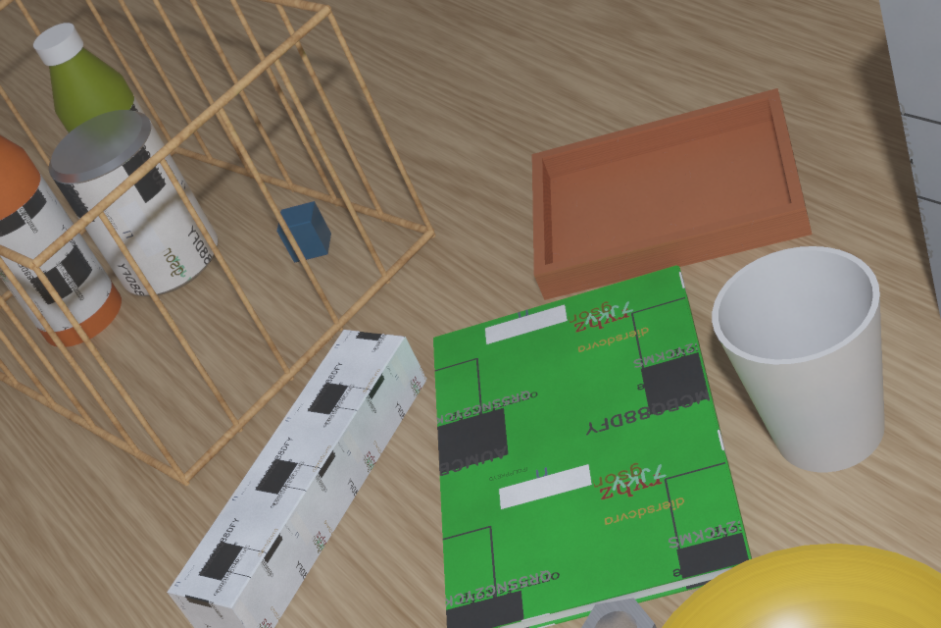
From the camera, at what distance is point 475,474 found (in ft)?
2.659

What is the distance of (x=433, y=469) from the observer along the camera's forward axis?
83.8cm

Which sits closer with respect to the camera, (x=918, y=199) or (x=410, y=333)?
(x=918, y=199)

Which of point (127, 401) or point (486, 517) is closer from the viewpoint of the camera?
point (486, 517)

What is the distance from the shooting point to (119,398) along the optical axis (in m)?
0.980

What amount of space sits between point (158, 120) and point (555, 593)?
0.580 metres

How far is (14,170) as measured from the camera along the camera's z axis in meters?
0.965

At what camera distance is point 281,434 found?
84.3cm

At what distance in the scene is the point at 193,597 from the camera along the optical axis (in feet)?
2.546

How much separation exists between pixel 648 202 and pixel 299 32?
0.236m

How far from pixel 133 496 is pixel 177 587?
5.33 inches

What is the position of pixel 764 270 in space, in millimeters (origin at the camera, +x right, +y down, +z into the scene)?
(142, -21, 738)

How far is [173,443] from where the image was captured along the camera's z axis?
0.929 metres

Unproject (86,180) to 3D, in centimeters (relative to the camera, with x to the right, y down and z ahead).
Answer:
(-24.6, -8.6, 97.8)

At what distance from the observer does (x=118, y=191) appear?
0.809 metres

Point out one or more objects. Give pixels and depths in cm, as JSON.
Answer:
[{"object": "cup", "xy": [802, 320], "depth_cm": 75.5}, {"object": "box", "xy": [300, 485], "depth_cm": 80.9}]

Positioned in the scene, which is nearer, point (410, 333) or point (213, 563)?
point (213, 563)

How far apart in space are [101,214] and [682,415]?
0.322 m
